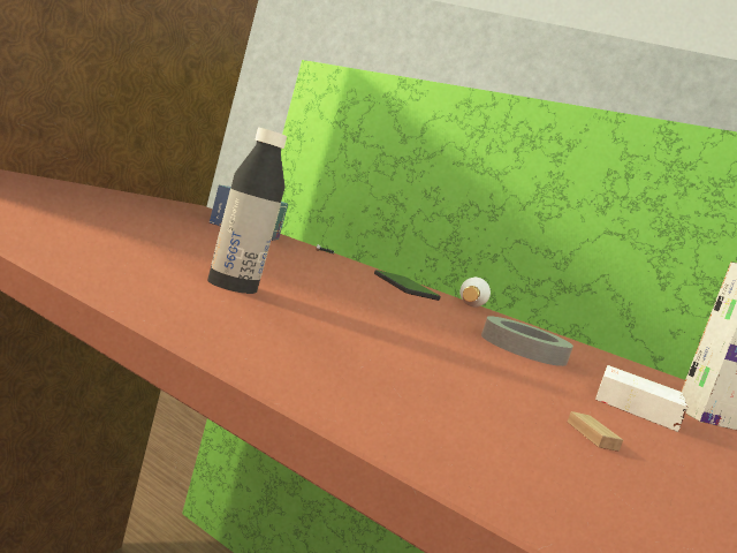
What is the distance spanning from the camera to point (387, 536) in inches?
53.28

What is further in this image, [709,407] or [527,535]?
[709,407]

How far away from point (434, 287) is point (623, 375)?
29.01 inches

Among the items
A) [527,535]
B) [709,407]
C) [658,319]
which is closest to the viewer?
[527,535]

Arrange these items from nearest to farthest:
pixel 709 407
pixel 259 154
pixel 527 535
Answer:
pixel 527 535
pixel 259 154
pixel 709 407

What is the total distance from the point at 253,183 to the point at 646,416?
0.444m

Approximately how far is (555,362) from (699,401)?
0.153 m

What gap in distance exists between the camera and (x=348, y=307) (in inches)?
25.72

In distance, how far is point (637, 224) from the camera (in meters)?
1.102

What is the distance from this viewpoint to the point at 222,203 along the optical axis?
1043 millimetres

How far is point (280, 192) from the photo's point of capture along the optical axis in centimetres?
56.5

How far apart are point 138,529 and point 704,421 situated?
151.2 cm

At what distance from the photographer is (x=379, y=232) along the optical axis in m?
1.381

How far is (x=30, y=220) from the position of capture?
0.613 m

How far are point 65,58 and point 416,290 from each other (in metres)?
0.737

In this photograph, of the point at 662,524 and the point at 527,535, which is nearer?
the point at 527,535

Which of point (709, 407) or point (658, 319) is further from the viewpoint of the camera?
point (658, 319)

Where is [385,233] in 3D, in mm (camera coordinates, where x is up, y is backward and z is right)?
(107, -1373, 41)

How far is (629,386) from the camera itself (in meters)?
0.542

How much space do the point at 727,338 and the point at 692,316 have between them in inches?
20.50

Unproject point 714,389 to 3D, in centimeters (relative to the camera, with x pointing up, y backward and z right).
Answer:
(-12.1, -59.0, 36.9)

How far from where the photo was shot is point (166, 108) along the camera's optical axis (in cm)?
117.7

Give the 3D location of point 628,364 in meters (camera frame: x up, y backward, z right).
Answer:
(-0.133, -0.838, 0.393)
